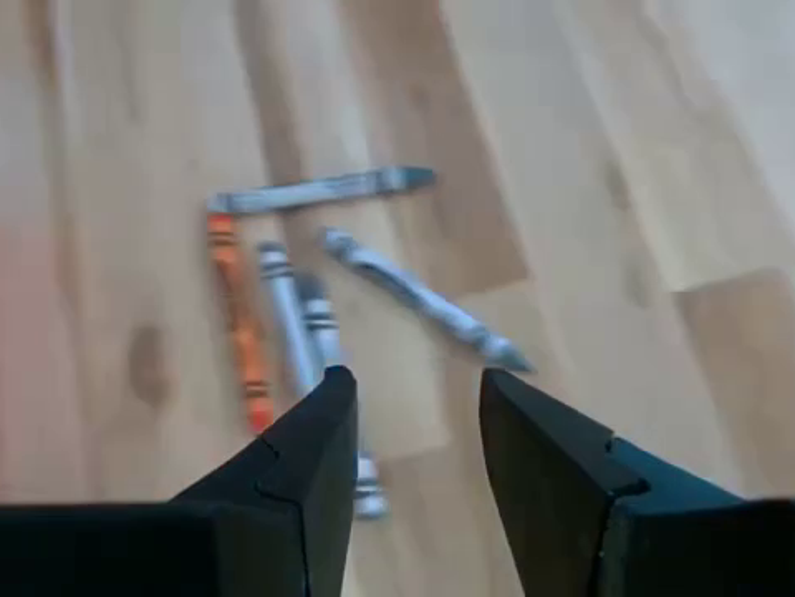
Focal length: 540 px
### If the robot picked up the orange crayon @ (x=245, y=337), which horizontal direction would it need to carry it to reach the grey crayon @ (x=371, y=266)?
right

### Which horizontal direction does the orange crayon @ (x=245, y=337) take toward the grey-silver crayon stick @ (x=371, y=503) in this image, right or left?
right

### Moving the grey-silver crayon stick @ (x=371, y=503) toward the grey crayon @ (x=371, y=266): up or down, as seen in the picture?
up

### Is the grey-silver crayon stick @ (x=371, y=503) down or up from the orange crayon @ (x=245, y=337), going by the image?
down

